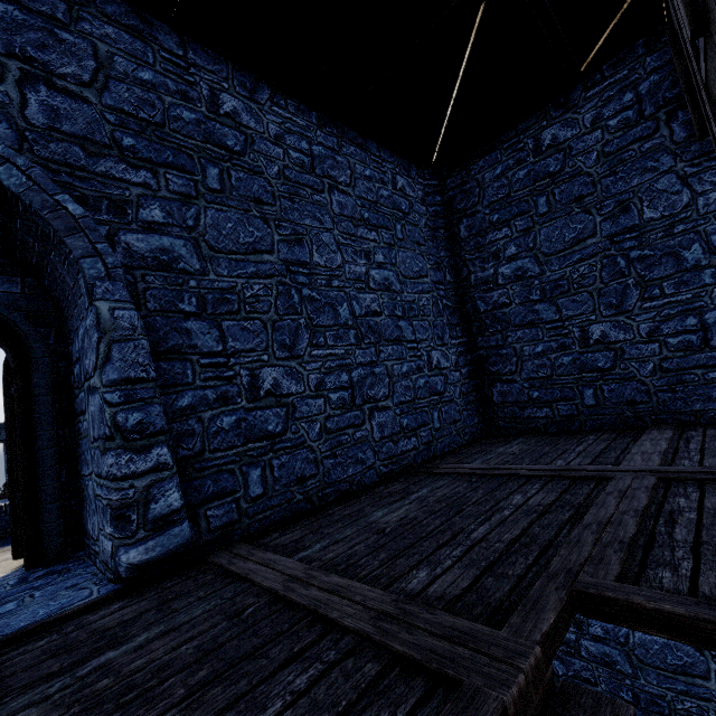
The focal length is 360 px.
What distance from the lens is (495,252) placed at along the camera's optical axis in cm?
733

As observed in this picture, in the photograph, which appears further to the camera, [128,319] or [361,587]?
[128,319]

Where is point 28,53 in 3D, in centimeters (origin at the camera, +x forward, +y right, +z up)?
(320, -295, 273)

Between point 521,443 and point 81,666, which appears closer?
point 81,666

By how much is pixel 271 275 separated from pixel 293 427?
6.31 ft

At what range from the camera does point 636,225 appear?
225 inches

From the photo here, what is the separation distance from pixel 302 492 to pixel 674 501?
347 centimetres

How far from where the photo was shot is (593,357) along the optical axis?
6.19 m

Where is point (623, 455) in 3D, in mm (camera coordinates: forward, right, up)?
(4270, 3169, -1167)

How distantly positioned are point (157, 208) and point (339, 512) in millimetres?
3790

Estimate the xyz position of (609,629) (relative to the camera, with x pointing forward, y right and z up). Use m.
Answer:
(6.18, 4.33, -4.68)

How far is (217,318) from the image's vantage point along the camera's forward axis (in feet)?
12.9

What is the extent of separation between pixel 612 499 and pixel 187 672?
3.23 meters

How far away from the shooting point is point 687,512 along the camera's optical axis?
259 centimetres

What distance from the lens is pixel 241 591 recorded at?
258 centimetres

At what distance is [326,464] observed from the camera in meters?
4.52

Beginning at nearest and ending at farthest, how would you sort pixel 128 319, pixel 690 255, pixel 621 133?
pixel 128 319 → pixel 690 255 → pixel 621 133

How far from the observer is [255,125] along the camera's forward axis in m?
4.84

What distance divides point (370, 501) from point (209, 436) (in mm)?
1982

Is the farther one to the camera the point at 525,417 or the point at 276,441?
the point at 525,417

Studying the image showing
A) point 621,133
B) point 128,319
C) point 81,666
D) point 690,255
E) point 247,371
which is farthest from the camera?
point 621,133

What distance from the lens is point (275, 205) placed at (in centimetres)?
481

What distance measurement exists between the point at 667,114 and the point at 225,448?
25.5 ft
